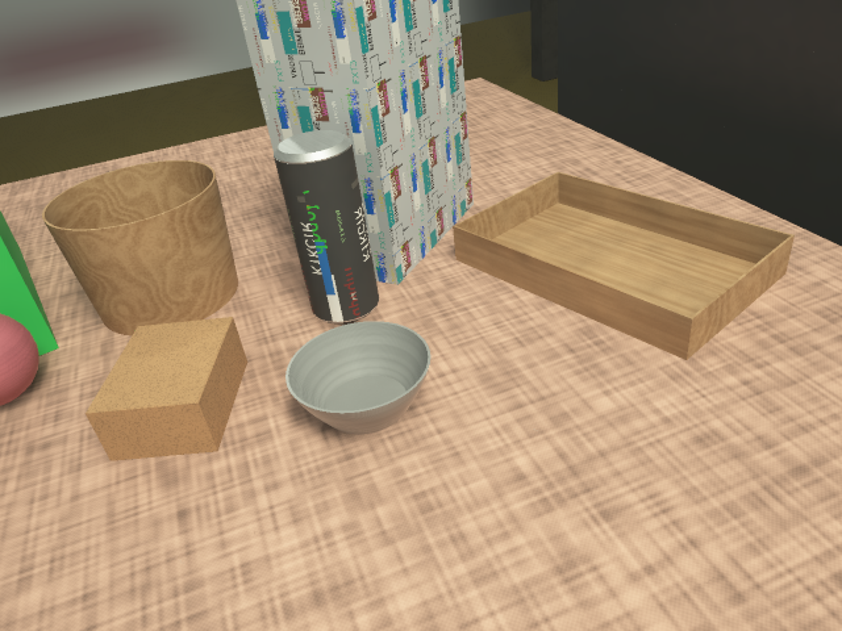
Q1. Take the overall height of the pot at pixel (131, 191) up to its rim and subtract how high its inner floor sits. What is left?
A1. 4 in

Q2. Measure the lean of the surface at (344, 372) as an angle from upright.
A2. 33°

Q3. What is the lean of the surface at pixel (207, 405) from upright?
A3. 0°

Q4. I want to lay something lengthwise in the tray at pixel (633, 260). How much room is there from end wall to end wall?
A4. 8 in

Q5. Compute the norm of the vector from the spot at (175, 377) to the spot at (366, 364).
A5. 5 in

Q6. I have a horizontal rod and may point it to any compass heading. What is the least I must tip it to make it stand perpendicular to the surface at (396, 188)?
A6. 0°

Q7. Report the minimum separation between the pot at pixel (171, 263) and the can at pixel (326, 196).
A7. 3 in

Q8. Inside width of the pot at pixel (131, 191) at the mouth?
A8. 5 in

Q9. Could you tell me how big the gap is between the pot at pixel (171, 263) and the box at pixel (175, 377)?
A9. 2 in

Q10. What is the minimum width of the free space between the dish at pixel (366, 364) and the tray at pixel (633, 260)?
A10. 5 in

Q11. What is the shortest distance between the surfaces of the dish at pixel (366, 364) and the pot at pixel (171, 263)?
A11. 5 in

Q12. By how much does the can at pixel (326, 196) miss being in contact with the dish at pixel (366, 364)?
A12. 2 in

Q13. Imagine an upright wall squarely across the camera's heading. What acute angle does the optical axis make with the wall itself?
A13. 56°

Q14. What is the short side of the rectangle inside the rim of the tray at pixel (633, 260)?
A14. 5 in

